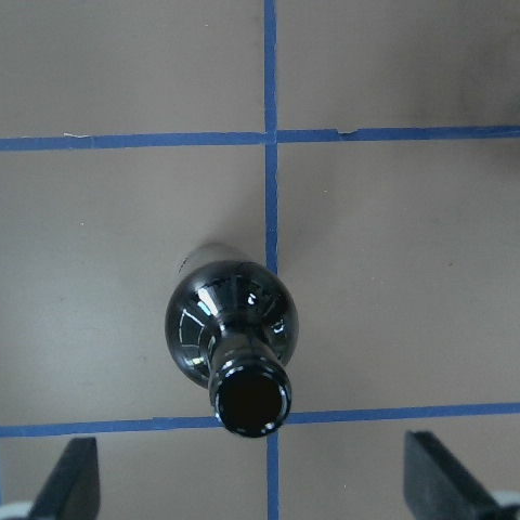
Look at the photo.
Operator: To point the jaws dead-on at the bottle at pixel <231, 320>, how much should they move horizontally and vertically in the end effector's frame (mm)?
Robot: 3 mm left; 23 mm up
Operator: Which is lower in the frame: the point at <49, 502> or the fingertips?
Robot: the point at <49, 502>
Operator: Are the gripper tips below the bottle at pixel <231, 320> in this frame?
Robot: yes
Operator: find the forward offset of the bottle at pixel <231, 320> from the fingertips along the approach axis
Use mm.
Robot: 79 mm
